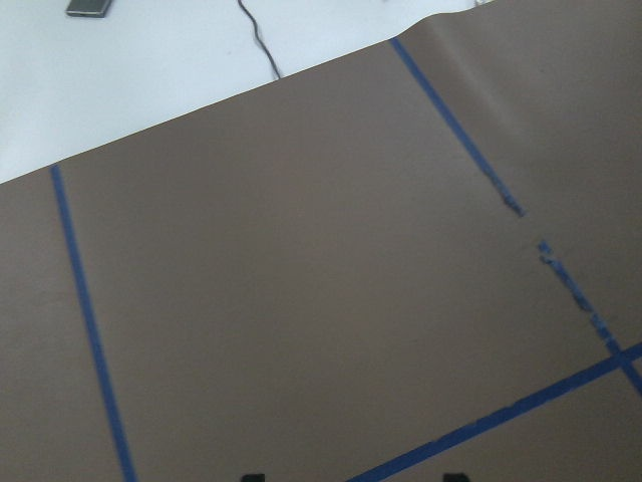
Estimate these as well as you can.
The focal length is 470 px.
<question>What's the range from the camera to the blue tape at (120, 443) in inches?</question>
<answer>~14.9 inches</answer>
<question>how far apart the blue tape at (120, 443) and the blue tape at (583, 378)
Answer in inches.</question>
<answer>~14.8 inches</answer>
